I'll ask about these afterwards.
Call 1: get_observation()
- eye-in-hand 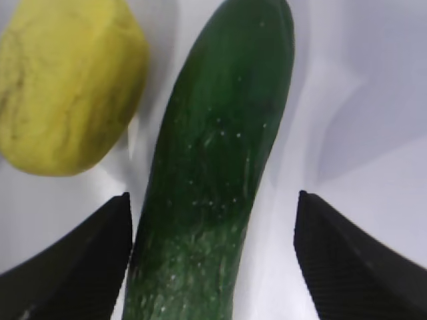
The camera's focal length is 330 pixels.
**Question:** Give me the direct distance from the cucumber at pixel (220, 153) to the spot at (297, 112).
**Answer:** 1.9 in

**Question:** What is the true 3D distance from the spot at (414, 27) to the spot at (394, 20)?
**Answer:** 0.3 in

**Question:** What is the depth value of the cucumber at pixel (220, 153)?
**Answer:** 4.1 in

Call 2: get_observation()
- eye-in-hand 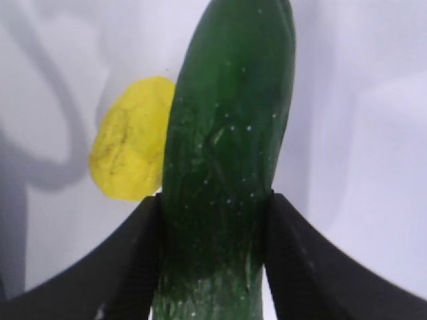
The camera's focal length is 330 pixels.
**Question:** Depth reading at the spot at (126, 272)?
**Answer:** 2.8 in

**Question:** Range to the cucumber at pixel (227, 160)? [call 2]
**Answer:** 3.9 in

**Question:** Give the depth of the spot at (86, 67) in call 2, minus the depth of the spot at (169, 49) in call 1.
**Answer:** 2.4 in

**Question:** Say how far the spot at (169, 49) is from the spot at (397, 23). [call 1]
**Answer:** 3.4 in

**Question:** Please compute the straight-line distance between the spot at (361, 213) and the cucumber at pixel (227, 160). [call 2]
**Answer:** 5.2 in

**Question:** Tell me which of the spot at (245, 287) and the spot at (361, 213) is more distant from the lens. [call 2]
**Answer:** the spot at (361, 213)

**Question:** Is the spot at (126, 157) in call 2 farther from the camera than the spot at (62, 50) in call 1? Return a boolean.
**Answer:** true

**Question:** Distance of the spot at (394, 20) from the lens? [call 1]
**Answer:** 4.9 in

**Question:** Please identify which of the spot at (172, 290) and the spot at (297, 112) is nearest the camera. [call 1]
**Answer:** the spot at (172, 290)

